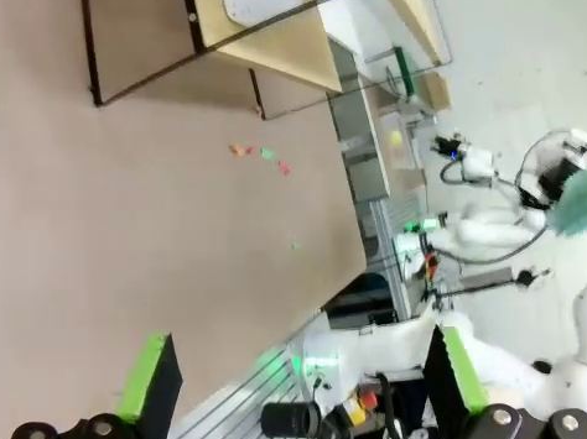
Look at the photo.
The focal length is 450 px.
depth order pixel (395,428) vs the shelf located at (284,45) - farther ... Pixel (395,428).
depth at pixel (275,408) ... 88 cm.
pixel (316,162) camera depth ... 103 cm.
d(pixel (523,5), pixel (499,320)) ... 272 cm.
